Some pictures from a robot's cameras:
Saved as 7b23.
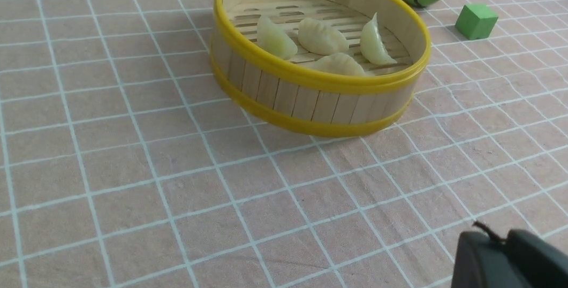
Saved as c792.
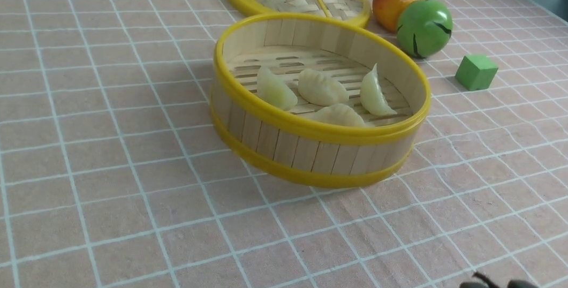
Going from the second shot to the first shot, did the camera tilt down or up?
down
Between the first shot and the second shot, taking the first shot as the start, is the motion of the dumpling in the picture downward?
yes
